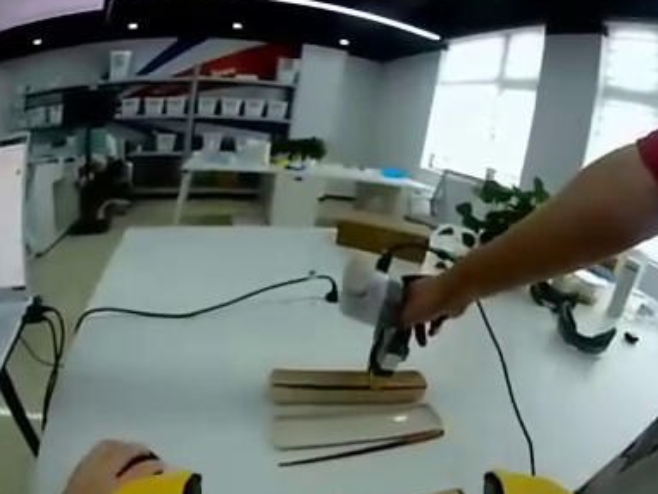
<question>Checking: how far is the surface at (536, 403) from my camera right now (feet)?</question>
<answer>1.7 ft</answer>
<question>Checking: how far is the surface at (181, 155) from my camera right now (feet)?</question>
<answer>17.0 ft</answer>
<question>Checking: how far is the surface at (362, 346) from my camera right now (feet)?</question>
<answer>2.1 ft</answer>
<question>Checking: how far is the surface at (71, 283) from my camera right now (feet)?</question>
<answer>7.8 ft</answer>
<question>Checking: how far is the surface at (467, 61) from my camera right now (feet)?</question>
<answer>12.8 ft</answer>
